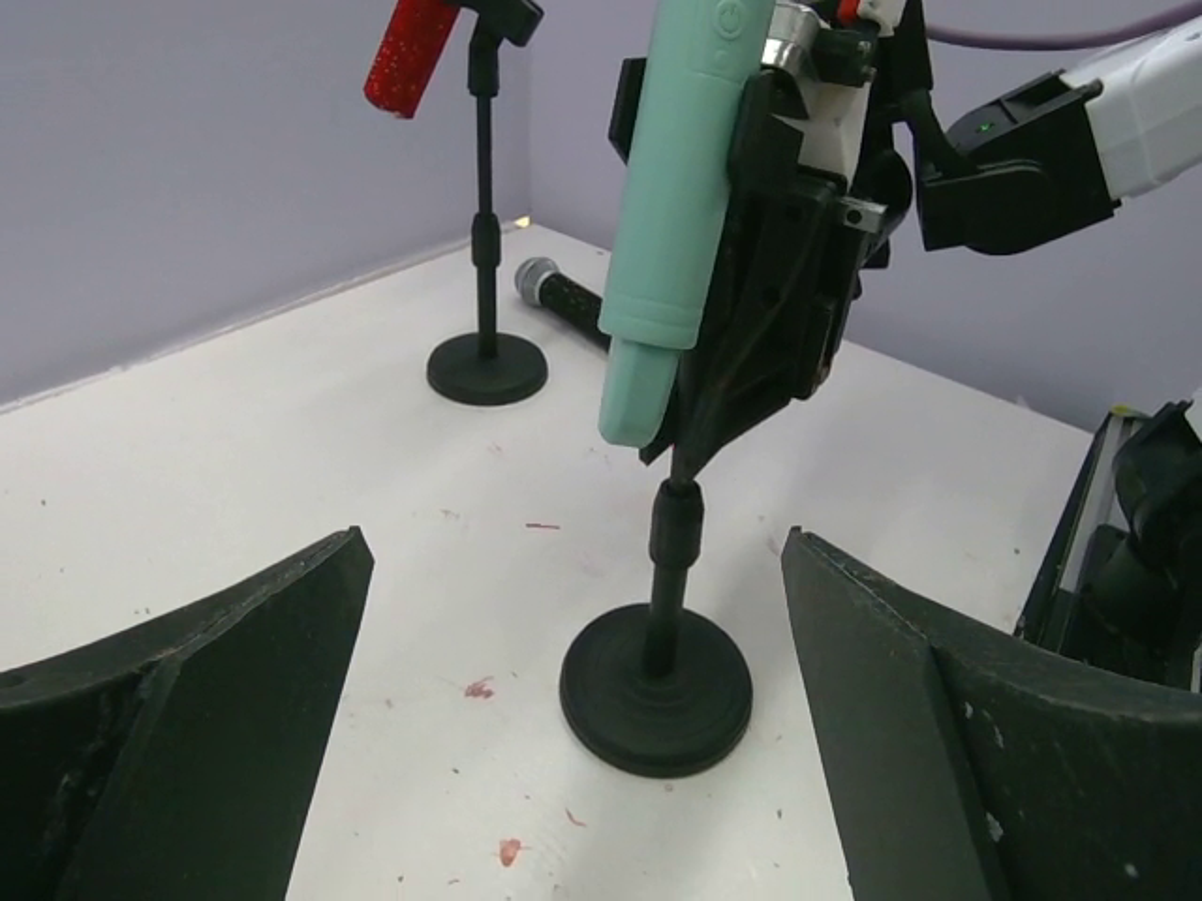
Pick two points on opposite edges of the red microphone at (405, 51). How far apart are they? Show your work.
Physical span ≈ 4.0 cm
Opposite edges: (381, 41), (436, 65)
Span in the image = √((436 − 381)² + (65 − 41)²) = 60 px
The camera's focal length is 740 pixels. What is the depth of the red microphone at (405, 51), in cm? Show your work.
Depth = focal length × physical span ÷ span in the image = 740 × 4.0 ÷ 60 = 49.3 cm
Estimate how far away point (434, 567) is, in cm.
48.9
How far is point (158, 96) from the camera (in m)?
0.601
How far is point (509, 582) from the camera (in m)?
0.483
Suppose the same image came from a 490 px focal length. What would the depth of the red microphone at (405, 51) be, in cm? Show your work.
Depth = focal length × physical span ÷ span in the image = 490 × 4.0 ÷ 60 = 32.7 cm
